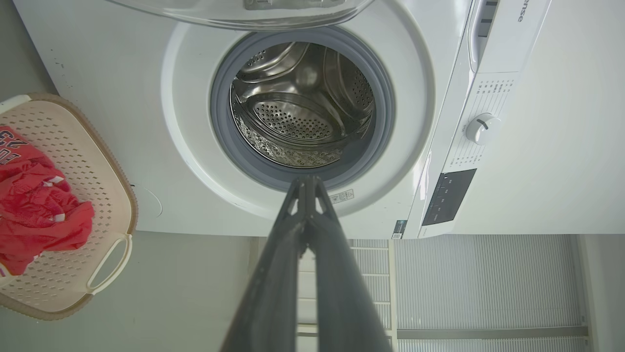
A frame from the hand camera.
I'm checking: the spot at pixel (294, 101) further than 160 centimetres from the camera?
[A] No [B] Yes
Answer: A
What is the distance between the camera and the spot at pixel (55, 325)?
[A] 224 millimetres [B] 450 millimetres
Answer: B
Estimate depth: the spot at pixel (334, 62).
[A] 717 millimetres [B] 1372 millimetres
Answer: A
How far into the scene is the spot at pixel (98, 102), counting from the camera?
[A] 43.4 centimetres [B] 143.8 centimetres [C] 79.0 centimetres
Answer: A
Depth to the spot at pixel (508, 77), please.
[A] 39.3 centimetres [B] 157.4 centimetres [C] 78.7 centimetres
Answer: A
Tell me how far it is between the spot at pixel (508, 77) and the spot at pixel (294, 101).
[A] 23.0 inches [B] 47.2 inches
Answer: A
